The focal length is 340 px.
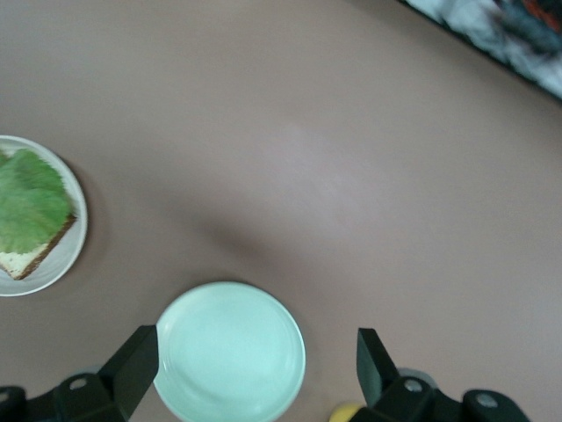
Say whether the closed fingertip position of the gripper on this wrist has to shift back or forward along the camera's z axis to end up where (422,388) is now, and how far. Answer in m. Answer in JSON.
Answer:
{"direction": "back", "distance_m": 0.062}

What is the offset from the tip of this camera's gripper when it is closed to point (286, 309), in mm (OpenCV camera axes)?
(15, 70, 288)

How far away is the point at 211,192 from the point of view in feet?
1.457

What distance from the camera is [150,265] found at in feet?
1.474

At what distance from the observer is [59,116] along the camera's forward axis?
436mm

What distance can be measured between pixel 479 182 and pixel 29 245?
58.5 cm

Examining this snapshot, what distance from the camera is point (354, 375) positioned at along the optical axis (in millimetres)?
462

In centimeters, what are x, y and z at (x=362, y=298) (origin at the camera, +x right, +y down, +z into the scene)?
(10.6, 11.5, 45.6)

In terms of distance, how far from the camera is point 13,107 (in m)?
0.434

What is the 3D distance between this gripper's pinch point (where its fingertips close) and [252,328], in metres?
0.299

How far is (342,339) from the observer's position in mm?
459

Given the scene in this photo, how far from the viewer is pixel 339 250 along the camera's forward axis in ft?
1.480

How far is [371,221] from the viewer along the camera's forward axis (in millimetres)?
449

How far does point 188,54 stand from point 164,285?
0.302m

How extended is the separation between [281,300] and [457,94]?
35.6 cm

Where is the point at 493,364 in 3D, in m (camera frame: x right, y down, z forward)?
(0.290, 0.209, 0.463)

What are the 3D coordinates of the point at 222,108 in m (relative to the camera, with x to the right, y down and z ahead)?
(-0.078, -0.134, 0.438)

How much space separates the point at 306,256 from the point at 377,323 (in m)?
0.132

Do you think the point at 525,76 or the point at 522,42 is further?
the point at 525,76

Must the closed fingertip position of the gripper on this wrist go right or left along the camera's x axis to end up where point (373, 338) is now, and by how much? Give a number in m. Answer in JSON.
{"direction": "right", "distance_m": 0.047}

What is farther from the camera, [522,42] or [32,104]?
[32,104]

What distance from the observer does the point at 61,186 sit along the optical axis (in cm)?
42.8

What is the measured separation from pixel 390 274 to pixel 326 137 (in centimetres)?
20.1

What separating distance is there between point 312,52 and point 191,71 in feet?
0.513
